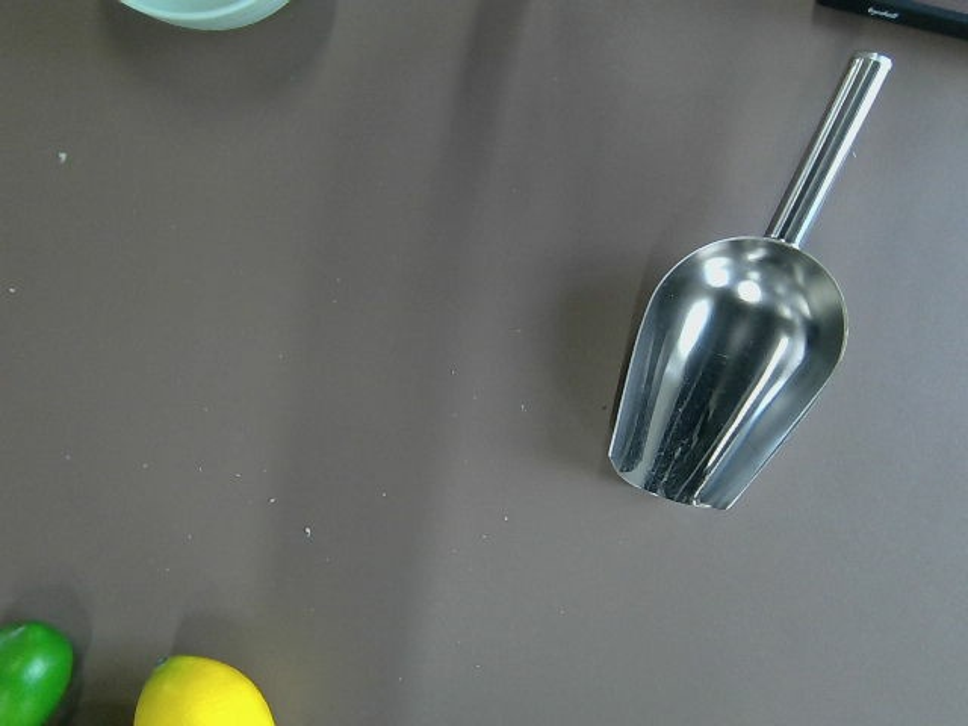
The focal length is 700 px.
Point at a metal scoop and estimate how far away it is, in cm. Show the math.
Position in the image: (741, 339)
Edges: (716, 242), (846, 329)
Apparent span = √((846 − 716)² + (329 − 242)²) = 156 px
Real span ≈ 7.4 cm
Depth = focal length × real span / apparent span = 700 × 7.4 / 156 = 33.2 cm
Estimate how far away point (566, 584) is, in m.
0.393
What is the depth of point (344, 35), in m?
0.389
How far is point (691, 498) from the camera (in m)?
0.371
